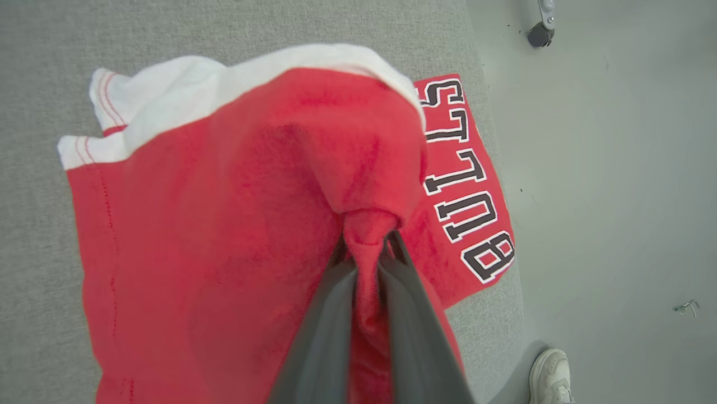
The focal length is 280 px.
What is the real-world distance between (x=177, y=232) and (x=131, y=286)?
0.042 meters

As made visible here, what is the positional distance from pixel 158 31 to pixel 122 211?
0.352ft

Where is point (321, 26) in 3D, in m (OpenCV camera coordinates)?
(-0.026, -0.124, 0.193)

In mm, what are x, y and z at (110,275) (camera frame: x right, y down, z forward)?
(-139, 41, 150)

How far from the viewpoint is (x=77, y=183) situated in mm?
145

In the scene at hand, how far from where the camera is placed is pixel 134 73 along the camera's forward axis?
0.152 m

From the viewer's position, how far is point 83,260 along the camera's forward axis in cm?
15.0

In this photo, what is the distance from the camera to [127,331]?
0.147m

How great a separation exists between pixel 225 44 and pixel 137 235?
0.125 meters

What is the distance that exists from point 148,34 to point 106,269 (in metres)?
0.137

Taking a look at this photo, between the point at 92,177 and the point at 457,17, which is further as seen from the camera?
the point at 457,17

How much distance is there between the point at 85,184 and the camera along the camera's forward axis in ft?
0.483

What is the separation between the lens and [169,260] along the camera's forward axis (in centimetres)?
14.5

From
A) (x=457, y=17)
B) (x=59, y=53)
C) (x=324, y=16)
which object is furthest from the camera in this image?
(x=457, y=17)

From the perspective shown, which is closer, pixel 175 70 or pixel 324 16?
pixel 175 70

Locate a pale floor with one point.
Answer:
(617,169)

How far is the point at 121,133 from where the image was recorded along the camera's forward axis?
0.150 m

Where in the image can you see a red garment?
[224, 213]

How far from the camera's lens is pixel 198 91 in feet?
0.499

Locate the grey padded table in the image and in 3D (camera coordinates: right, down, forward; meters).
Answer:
(224,22), at (-0.085, -0.114, 0.171)

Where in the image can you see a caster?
[541, 34]
